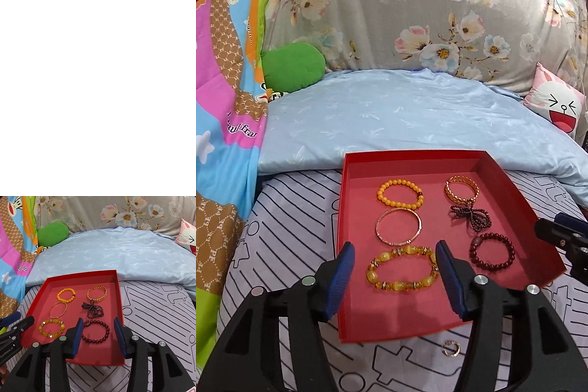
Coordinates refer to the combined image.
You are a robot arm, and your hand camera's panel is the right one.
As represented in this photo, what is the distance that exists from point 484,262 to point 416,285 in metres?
0.09

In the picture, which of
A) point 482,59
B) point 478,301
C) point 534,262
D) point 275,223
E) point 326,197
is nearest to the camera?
point 478,301

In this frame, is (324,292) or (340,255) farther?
(340,255)

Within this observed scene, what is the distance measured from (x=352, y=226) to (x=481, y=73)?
111.9 centimetres

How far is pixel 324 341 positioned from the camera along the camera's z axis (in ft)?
0.43

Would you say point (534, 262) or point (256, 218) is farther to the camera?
point (256, 218)

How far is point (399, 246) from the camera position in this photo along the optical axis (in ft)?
0.70

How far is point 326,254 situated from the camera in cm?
20.2

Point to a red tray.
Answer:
[341, 241]

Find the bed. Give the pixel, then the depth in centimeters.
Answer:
(291, 217), 23.6 centimeters

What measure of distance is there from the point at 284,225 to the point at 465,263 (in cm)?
23.3

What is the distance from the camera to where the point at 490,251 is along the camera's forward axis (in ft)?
0.68

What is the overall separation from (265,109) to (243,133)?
119 millimetres

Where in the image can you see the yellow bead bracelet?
(402,268)

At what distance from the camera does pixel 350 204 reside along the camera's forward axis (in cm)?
25.7

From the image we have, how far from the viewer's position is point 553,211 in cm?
25.5

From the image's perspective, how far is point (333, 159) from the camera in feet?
0.93

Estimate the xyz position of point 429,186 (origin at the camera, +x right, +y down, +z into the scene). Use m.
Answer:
(0.059, -0.016, 0.289)

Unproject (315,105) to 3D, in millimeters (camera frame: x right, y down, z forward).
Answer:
(-223, -260, 458)

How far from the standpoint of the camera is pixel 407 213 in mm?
250

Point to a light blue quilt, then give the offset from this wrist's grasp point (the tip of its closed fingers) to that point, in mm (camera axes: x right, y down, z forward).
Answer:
[409,115], offset (40, -228, 282)

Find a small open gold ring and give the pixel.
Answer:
(451,352)
